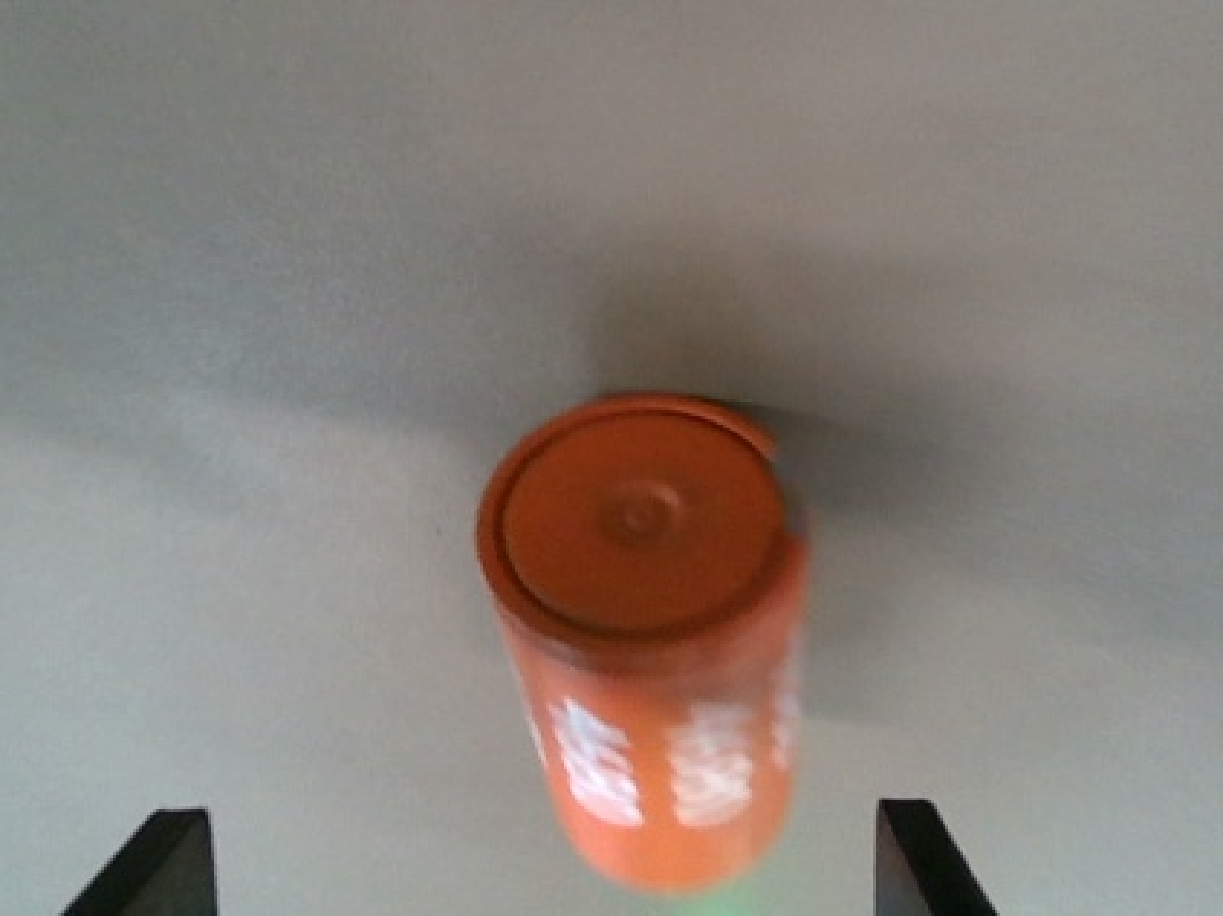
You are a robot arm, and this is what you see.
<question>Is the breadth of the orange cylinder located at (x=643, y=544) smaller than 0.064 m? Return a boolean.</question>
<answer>True</answer>
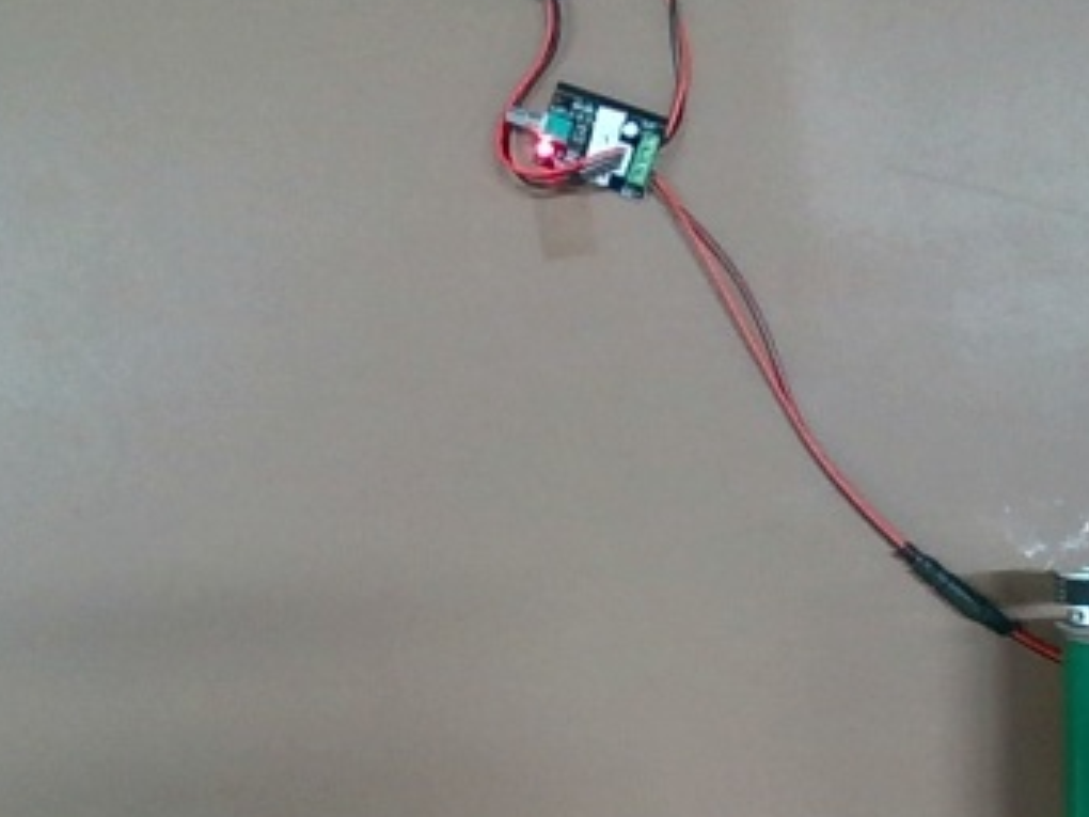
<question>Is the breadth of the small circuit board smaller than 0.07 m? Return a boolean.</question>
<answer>True</answer>
